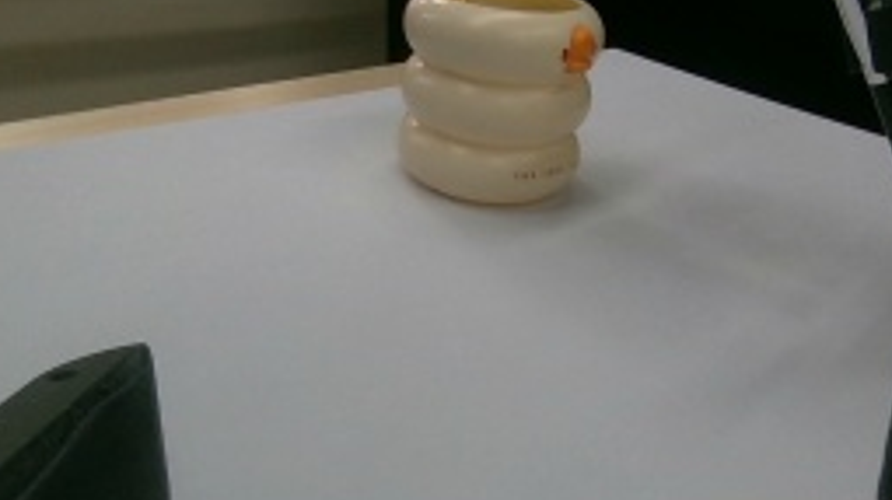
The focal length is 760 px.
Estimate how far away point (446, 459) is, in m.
0.242
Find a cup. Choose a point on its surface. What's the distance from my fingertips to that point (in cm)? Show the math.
Where the fingertips would meet: pixel (513, 366), depth ≈ 11.2 cm
Cup: pixel (508, 43), depth ≈ 35.0 cm
Forward = object depth − fingertip depth = 35.0 − 11.2 = 23.8 cm
Right of the fingertips ≈ 2.1 cm
Down from the fingertips ≈ -13.5 cm
Distance = √(forward² + right² + down²) = √(23.8² + 2.1² + (-13.5)²) = 27.4 cm
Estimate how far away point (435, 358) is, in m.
0.286
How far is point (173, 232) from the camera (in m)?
0.348
